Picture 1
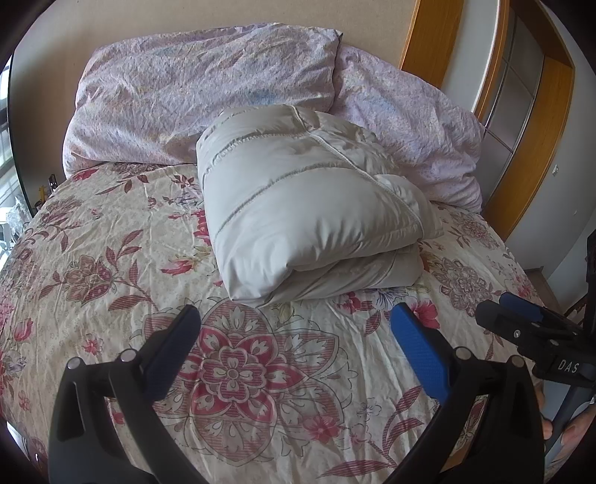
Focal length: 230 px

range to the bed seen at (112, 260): 20.8 centimetres.
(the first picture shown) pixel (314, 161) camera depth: 23.0 centimetres.
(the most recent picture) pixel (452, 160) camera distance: 47.8 centimetres.
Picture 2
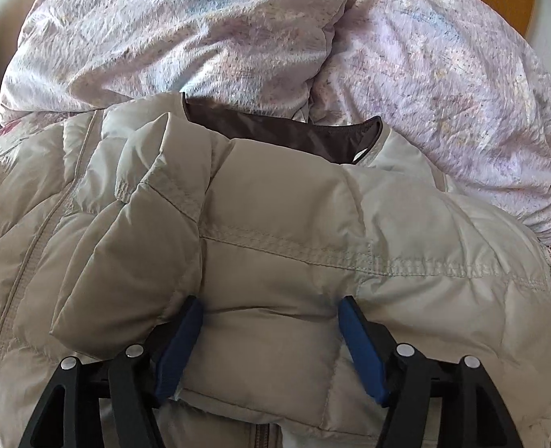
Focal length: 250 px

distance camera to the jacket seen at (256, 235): 11.7 centimetres.
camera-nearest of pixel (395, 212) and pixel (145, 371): Pixel (145, 371).
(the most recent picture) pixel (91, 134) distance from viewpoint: 16.2 centimetres.
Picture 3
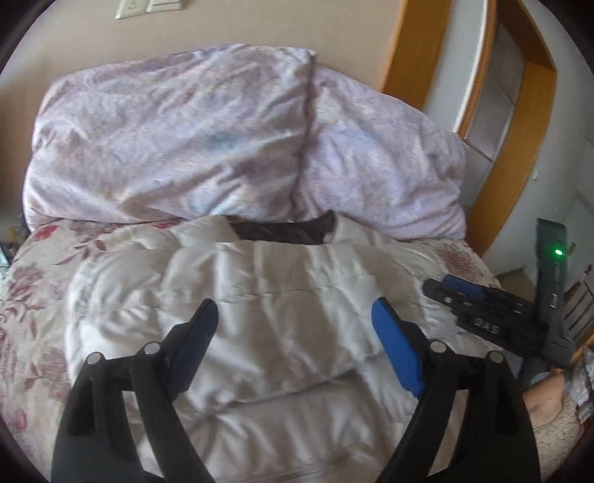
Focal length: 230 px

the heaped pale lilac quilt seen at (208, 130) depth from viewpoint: 31.8 centimetres.
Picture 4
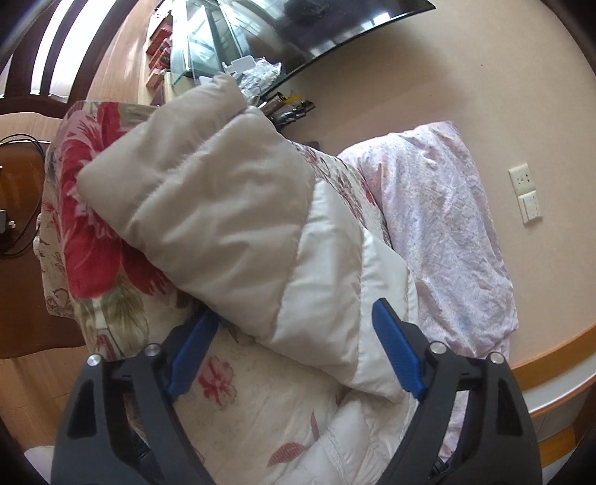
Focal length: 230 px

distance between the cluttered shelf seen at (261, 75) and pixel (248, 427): 81.5 centimetres.
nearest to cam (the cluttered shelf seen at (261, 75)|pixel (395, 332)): Pixel (395, 332).
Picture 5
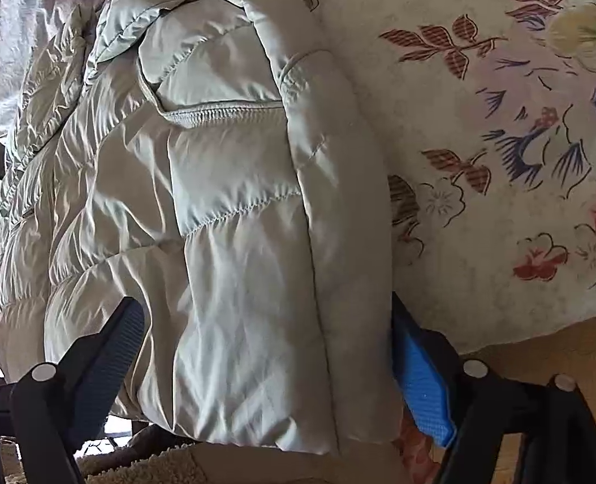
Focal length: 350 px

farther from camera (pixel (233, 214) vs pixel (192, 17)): Pixel (192, 17).
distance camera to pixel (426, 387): 8.1 centimetres.
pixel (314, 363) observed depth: 10.4 centimetres.
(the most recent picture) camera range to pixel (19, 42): 43.1 centimetres.
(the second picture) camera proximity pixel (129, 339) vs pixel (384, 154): Pixel (129, 339).
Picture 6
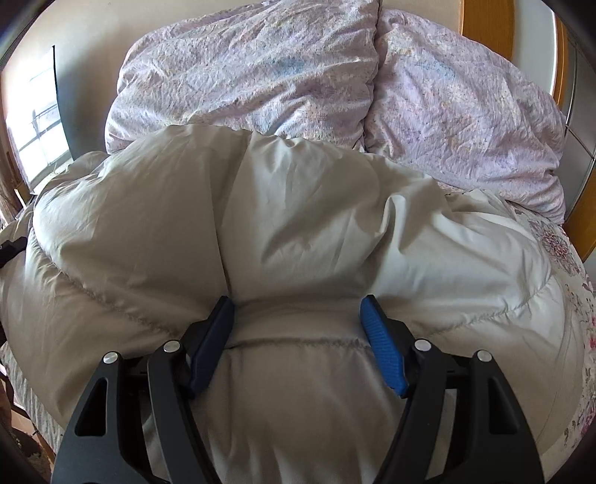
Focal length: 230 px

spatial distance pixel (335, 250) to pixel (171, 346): 8.4 centimetres.
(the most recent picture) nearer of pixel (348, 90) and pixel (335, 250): Pixel (335, 250).
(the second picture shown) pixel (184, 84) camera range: 22.2 centimetres.
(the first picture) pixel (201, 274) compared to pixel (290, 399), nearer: Pixel (290, 399).
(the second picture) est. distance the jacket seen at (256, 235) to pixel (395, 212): 8.0 centimetres.
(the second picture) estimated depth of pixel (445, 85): 20.1 centimetres.
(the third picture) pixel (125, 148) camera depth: 28.6 centimetres.
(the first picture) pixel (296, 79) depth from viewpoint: 36.1 centimetres.
